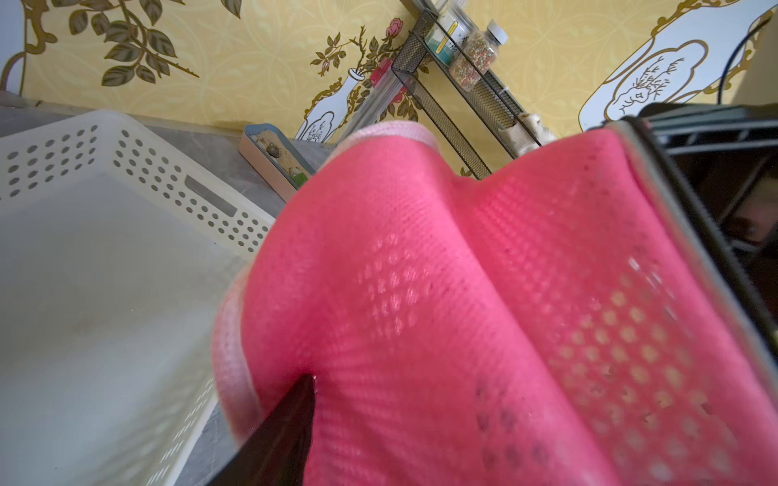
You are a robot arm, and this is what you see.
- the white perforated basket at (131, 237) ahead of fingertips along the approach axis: 8.7 in
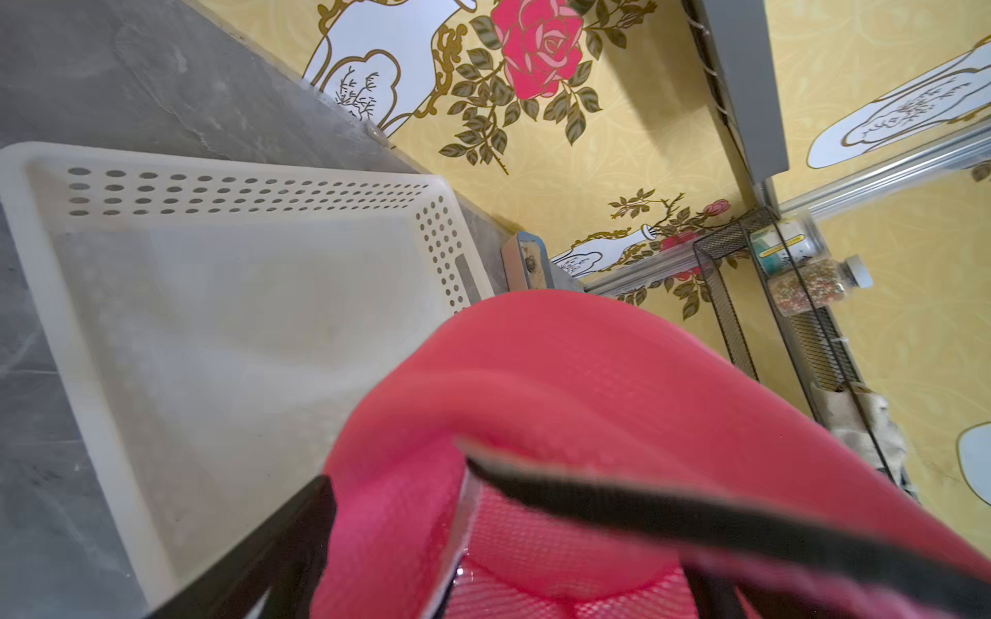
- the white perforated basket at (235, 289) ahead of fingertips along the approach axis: 8.3 in
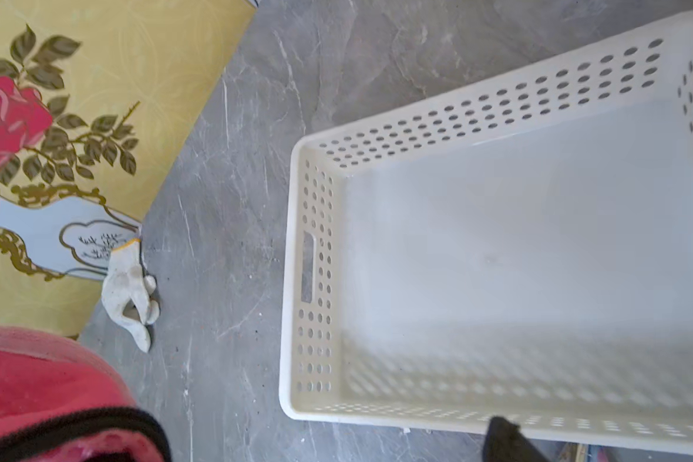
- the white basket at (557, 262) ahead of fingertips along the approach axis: 8.7 in
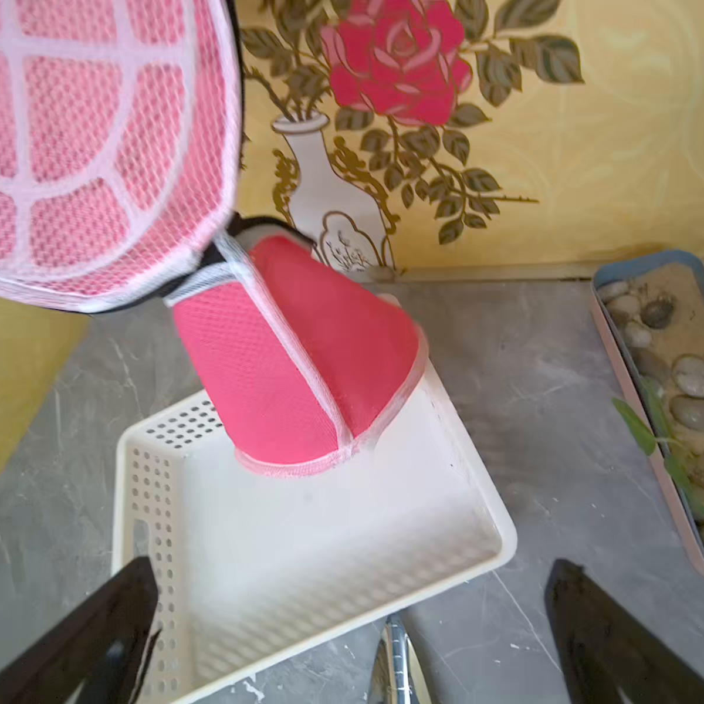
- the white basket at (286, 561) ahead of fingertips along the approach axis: 8.1 in
